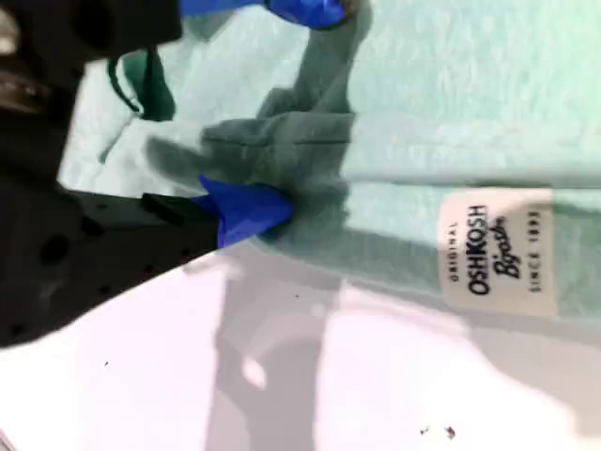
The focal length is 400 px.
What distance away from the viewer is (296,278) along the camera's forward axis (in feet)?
0.44

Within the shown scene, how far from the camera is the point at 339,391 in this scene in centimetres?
13.0

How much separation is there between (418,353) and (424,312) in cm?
1.3

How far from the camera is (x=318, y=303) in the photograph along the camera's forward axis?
0.13 m

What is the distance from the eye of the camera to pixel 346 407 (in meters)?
0.13

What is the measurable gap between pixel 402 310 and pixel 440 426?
0.112 feet

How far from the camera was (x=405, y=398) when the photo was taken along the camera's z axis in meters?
0.12

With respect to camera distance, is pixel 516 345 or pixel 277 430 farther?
pixel 277 430

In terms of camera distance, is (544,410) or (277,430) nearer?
(544,410)

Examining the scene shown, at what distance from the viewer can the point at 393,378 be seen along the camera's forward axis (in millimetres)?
117

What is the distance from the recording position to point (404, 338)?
113mm

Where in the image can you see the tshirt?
(451, 123)

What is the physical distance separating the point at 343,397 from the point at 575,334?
7.2 centimetres

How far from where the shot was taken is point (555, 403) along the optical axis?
9.3 cm

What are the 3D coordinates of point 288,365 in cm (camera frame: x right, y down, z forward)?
(-1.1, 5.7, 14.2)

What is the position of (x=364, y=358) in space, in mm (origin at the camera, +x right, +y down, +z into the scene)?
(13, 47, 122)
